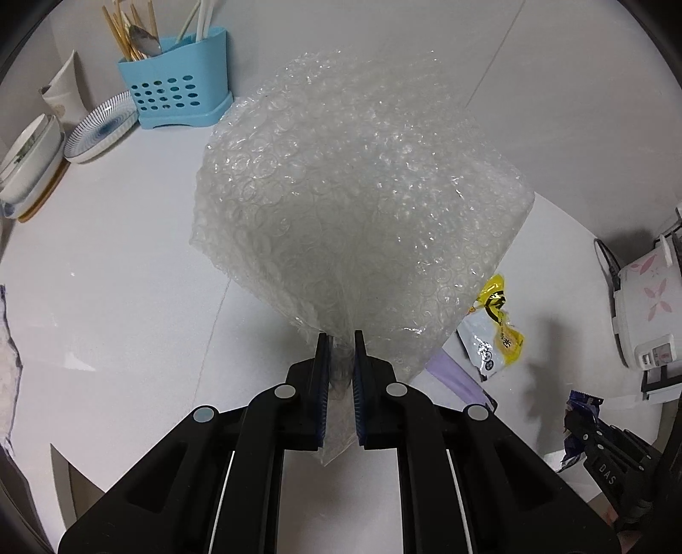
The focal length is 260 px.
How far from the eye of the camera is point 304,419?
0.220ft

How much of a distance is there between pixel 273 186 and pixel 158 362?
0.592 feet

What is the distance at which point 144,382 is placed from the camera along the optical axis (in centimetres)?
17.3

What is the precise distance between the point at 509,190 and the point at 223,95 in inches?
15.51

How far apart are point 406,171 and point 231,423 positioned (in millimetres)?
153

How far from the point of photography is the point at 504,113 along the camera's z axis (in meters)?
0.260

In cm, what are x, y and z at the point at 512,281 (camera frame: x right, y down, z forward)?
(20.8, 0.2, 26.4)

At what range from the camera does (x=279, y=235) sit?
0.421 feet

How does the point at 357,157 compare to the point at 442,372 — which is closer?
the point at 357,157

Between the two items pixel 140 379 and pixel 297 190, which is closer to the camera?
pixel 297 190

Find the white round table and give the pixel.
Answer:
(107, 298)

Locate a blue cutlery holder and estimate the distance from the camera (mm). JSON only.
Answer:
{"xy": [175, 94], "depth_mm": 246}

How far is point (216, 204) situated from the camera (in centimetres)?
12.7

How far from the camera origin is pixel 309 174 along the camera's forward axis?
135 millimetres

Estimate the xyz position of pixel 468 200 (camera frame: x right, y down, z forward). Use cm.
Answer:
(8.4, -5.1, 15.0)

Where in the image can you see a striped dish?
[102,128]

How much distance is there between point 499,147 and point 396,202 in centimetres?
32.4

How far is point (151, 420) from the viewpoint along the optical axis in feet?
0.531

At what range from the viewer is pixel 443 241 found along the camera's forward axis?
143 millimetres

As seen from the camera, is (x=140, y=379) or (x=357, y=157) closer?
(x=357, y=157)
